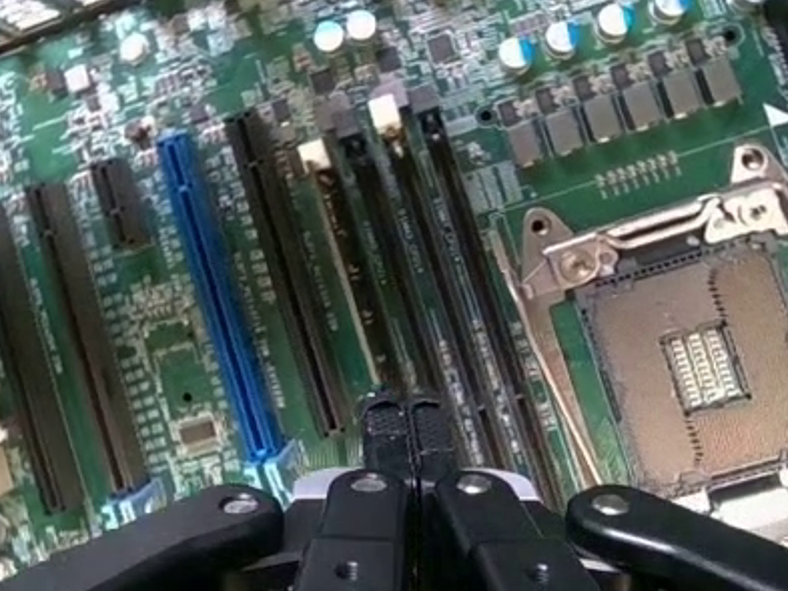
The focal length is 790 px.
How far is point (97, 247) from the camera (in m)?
0.23
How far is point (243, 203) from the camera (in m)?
0.22
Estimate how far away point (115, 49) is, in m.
0.23
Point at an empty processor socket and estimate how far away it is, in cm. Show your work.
Pixel: (704, 353)
Edge pixels: (669, 263), (743, 479)
Span in pixels = sqrt((743 - 669)**2 + (479 - 263)**2) = 228 px
True span ~ 5.7 cm
Distance from the camera = focal length * true span / span in pixels = 790 * 5.7 / 228 = 19.8 cm
